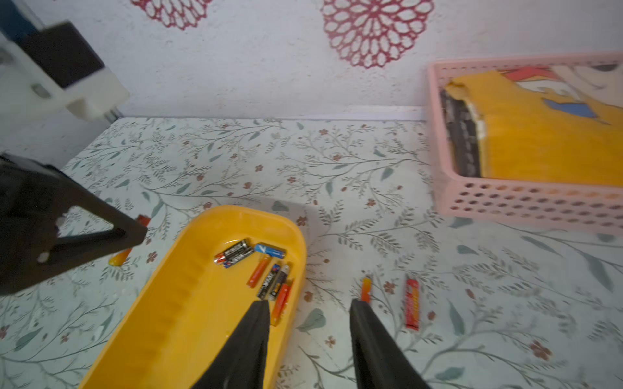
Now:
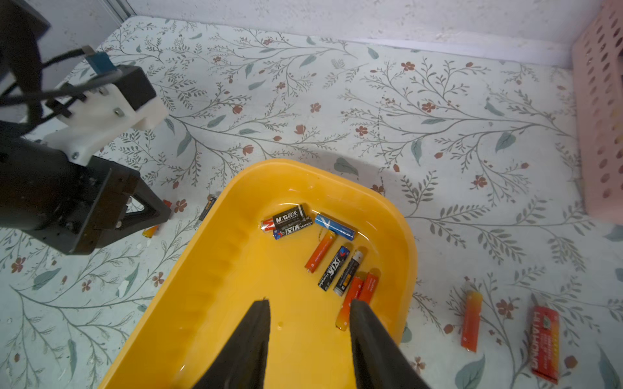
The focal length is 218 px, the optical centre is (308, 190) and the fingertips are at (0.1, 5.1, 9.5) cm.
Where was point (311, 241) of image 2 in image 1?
[252, 264]
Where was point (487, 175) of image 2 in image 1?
[375, 197]
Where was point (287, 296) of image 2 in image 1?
[233, 309]
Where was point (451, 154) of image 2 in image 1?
[352, 187]
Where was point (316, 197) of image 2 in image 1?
[255, 231]
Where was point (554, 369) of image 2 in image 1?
[415, 320]
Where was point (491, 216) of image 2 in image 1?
[379, 225]
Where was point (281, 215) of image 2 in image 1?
[229, 248]
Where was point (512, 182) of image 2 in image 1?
[392, 200]
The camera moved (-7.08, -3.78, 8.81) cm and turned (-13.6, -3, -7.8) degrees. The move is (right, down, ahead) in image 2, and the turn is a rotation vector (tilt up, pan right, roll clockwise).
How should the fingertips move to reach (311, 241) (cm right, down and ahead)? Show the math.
Same point in image 1: (252, 264)
Lens distortion: small
Without the rotation = (252, 264) rotated by (13.6, 3, 7.8) degrees = (261, 202)
Shift in x = 261 - 311 = -50 px
Pixels from centre = 261 - 308 = -47 px
Depth = (focal length · move right - pixels from centre · move ahead) / shift = (218 · (-7.08) - (-47) · 8.81) / (-50) = (-1543.44 - (-414.07)) / (-50) = -1129.37 / (-50) = 22.6 cm
Right of the camera ≈ 0.2 cm
Down from the camera ≈ 4.9 cm
Offset = (right, down, depth) - fingertips = (0.2, 4.9, 22.6) - (0.1, 5.1, 9.5) = (0.1, -0.2, 13.1) cm
Between the fingers? no
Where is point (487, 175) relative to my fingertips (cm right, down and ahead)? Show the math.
Same point in image 1: (375, 197)
Lens distortion: small
Without the rotation = (375, 197) rotated by (13.6, 3, 7.8) degrees = (391, 155)
Shift in x = 391 - 487 = -96 px
Pixels from centre = 391 - 308 = 83 px
Depth = (focal length · move right - pixels from centre · move ahead) / shift = (218 · (-7.08) - 83 · 8.81) / (-96) = (-1543.44 - 731.23) / (-96) = -2274.67 / (-96) = 23.7 cm
Right of the camera = (x - centre x) · depth / focal length = (487 - 308) · 23.7 / 218 = 19.5 cm
Down from the camera = (y - centre y) · depth / focal length = (175 - 190) · 23.7 / 218 = -1.6 cm
Offset = (right, down, depth) - fingertips = (19.5, -1.6, 23.7) - (0.1, 5.1, 9.5) = (19.4, -6.7, 14.2) cm
Between the fingers? no
